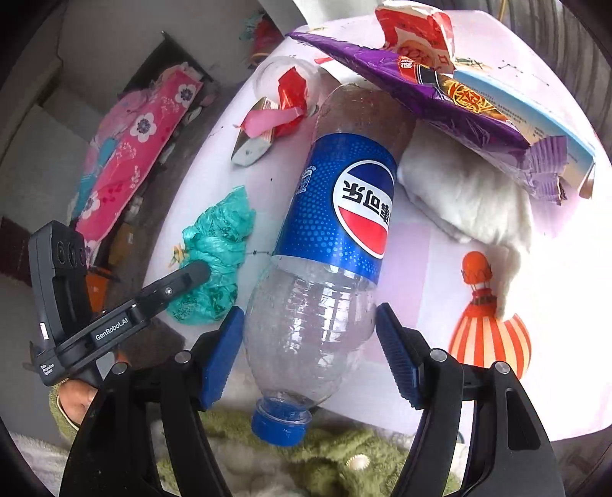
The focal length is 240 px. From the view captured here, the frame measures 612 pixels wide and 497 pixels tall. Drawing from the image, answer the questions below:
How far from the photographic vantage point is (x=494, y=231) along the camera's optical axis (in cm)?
11.3

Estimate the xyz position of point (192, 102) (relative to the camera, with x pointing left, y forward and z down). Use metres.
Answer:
(1.145, 1.699, -1.424)

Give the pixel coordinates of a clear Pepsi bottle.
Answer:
(344, 214)

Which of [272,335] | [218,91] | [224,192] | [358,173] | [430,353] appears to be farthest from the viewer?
[218,91]

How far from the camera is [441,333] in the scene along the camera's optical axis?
0.134 meters

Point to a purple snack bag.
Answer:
(421, 88)

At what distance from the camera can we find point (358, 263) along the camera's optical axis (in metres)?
0.112

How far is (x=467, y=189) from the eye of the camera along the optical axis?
4.81 inches

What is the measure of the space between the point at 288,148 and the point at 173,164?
185.5 centimetres

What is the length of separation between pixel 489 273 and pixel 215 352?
17.0 cm

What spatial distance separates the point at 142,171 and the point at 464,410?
210.2cm

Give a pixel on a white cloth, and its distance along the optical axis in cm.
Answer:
(467, 191), 12.2 cm

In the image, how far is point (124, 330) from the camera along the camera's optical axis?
91 mm

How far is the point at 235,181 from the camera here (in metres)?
0.277

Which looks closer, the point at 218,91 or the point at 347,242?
the point at 347,242

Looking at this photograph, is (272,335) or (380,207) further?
(380,207)

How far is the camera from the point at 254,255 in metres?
0.220

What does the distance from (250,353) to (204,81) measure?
2.511 meters

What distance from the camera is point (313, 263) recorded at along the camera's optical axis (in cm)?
10.9

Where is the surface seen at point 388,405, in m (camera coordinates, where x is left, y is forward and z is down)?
(-0.053, 0.131, 0.108)
